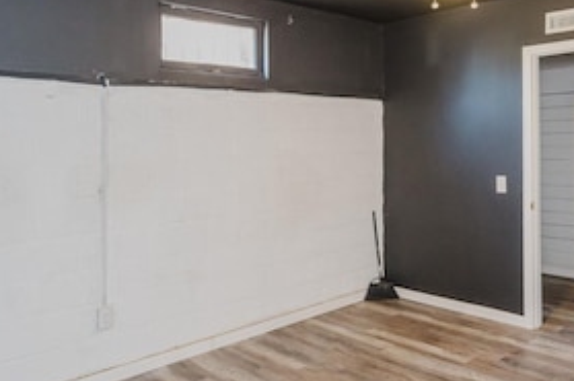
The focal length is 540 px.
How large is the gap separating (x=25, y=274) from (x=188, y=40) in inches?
70.6

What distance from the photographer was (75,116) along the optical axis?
11.6 ft

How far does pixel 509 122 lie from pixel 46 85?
123 inches

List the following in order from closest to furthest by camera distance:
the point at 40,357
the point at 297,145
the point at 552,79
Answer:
1. the point at 40,357
2. the point at 297,145
3. the point at 552,79

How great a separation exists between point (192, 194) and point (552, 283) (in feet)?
12.5

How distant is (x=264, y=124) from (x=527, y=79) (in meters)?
2.06

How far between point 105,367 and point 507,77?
135 inches

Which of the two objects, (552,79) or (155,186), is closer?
(155,186)

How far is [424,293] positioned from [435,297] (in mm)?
120

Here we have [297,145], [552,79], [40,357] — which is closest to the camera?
[40,357]

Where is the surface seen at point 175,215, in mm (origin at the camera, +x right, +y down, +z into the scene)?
(-701, 164, 3929)

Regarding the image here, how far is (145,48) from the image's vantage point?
378cm

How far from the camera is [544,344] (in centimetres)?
357

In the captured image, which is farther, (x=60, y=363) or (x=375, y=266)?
(x=375, y=266)

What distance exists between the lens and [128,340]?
12.4ft

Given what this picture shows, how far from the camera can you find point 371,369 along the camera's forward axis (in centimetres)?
347

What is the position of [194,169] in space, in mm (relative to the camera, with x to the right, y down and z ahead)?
(-595, -148, 4005)

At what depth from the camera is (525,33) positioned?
379 centimetres

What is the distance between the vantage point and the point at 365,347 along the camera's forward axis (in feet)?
12.7

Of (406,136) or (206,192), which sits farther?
(406,136)

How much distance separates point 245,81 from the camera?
4.21 metres

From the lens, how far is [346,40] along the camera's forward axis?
476 centimetres

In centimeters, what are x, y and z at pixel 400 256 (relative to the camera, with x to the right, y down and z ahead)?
(108, 62, 496)
